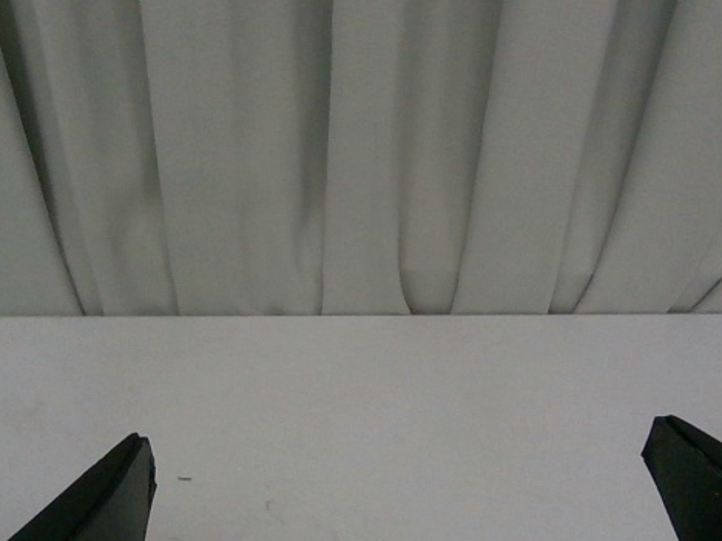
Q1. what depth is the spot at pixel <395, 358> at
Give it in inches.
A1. It's 22.4 inches away.

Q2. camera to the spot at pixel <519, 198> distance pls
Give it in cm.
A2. 54.3 centimetres or so.

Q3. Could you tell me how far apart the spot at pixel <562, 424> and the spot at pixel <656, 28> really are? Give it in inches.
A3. That's roughly 12.3 inches.

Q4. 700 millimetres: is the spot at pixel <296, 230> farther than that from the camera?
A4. No.

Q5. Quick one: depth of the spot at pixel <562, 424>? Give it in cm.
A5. It's roughly 49.3 centimetres from the lens.

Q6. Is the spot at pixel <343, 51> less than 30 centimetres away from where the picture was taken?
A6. No.

